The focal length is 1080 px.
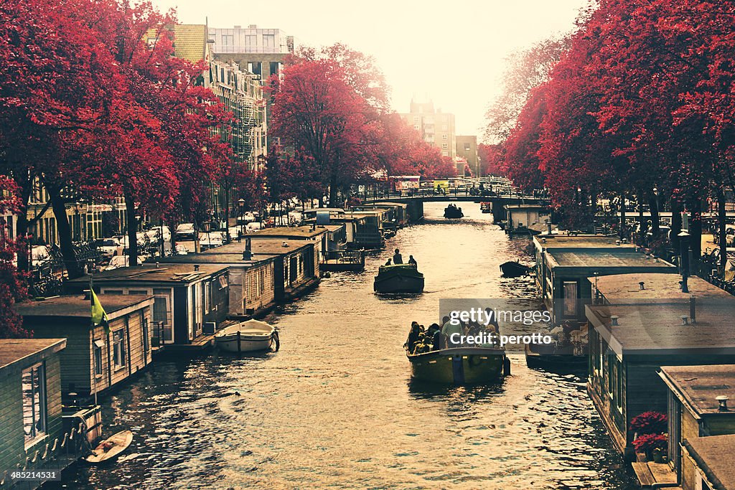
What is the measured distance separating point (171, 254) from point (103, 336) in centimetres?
3908

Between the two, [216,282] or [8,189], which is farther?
[216,282]

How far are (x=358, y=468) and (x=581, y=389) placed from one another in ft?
40.5

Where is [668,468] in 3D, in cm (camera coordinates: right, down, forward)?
(749, 555, 2673)

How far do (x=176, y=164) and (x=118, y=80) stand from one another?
792 cm

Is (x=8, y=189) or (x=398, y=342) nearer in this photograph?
(x=8, y=189)

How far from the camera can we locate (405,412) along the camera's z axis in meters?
36.9

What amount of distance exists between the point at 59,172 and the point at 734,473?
126 ft

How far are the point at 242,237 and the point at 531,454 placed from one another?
48963 mm

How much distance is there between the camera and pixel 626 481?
28.7 m

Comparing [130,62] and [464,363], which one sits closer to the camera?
[464,363]

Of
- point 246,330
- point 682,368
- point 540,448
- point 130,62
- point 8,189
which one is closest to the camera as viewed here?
point 682,368

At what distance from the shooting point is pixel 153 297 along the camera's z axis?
148 ft

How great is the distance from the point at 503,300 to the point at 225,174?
24.6 m

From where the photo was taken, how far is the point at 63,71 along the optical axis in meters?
45.4

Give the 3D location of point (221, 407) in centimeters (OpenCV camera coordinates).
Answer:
(-510, 569, 3756)

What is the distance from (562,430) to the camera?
3441 cm

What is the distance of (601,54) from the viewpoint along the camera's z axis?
6003 centimetres

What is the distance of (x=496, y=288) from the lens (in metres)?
72.0

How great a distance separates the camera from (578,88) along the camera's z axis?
216 feet

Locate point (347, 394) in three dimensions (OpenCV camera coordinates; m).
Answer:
(-0.75, 5.50, 39.41)

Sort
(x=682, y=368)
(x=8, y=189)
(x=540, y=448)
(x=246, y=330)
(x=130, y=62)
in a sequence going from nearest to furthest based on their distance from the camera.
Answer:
(x=682, y=368) → (x=540, y=448) → (x=8, y=189) → (x=246, y=330) → (x=130, y=62)

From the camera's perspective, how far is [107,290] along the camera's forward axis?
4609cm
